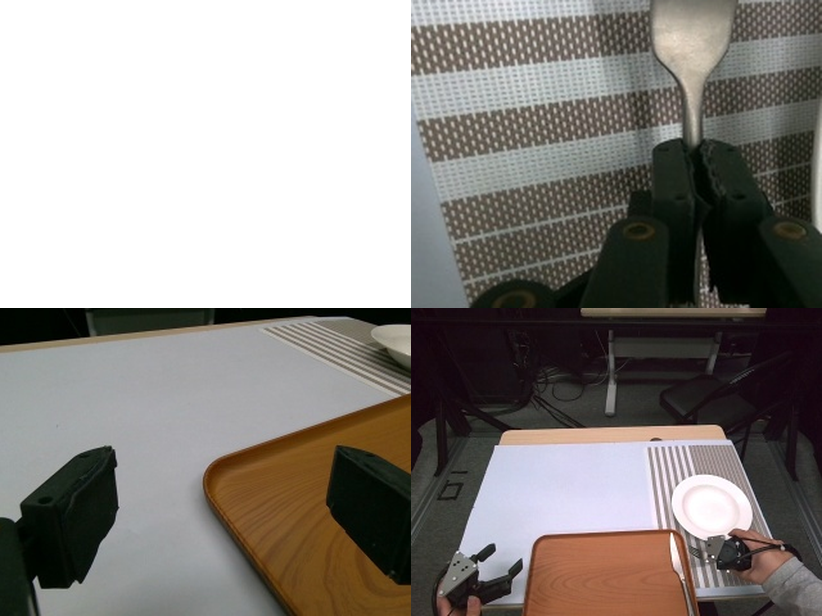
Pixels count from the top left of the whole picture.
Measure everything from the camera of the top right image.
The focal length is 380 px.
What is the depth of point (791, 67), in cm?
12.8
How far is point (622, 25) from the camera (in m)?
0.107
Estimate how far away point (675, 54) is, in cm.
8.5
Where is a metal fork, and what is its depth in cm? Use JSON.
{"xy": [697, 21], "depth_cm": 8.4}
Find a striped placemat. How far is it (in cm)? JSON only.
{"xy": [535, 114], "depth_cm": 10.5}
